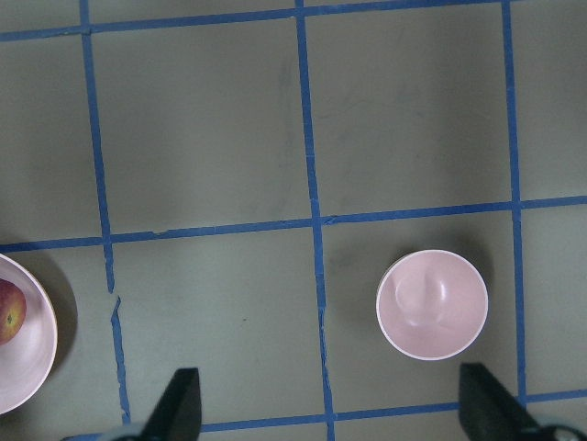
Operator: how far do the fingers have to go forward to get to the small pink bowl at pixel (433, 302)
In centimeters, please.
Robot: 34.0 centimeters
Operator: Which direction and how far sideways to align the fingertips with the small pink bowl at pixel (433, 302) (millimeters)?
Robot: right 148 millimeters
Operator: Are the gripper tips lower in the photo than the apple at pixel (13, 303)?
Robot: yes
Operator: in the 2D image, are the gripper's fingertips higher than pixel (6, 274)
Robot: no
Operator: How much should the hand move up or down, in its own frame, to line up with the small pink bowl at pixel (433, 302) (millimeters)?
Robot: down 73 millimeters
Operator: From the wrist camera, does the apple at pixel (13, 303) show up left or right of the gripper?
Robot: left
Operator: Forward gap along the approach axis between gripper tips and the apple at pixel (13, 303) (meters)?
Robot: 0.283 meters
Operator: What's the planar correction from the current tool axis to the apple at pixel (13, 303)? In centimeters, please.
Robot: left 31.5 centimeters; down 5.9 centimeters
